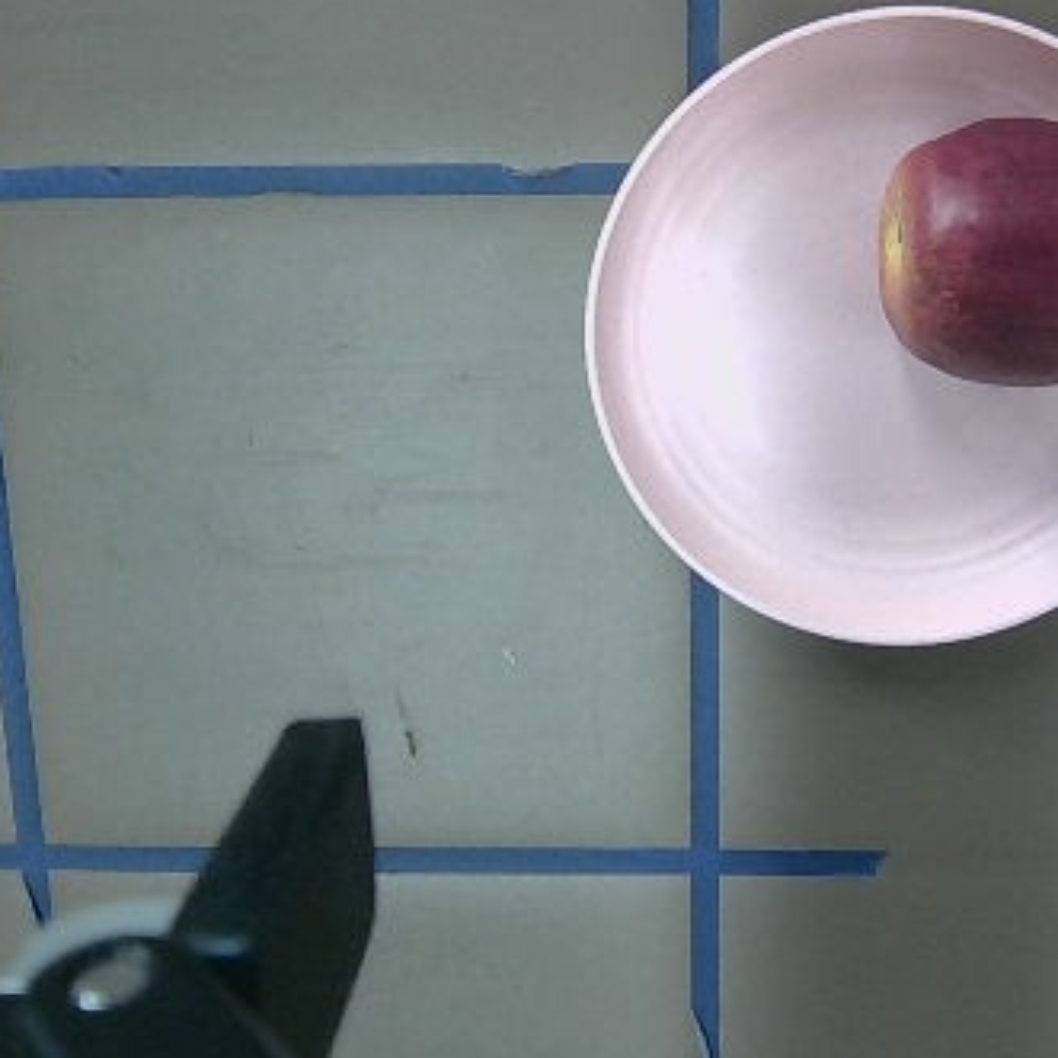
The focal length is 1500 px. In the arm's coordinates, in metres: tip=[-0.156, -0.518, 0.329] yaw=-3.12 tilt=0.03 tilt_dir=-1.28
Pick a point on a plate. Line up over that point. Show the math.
Plate: pixel (877, 500)
Spot straight below the gripper: (775, 334)
Error right in the picture ≈ 0.033 m
Error up in the picture ≈ -0.056 m
Picture right, in the arm's axes = (cos(yaw), sin(yaw)) = (cos(-3.12), sin(-3.12)) = (-1.000, -0.022)
Picture up, in the arm's axes = (-sin(yaw), cos(yaw)) = (0.022, -1.000)
Move = error right * picture right + error up * picture up = 0.033 * (-1.000, -0.022) + (-0.056) * (0.022, -1.000) = (-0.034, 0.055) m
New position = tip + move = (-0.156, -0.518) + (-0.034, 0.055) = (-0.190, -0.463) m
Length of the move = sqrt((-0.034)^2 + 0.055^2) = 0.065 m
Lined up before moving (within 0.02 m)? 0.065 >= 0.02, so no
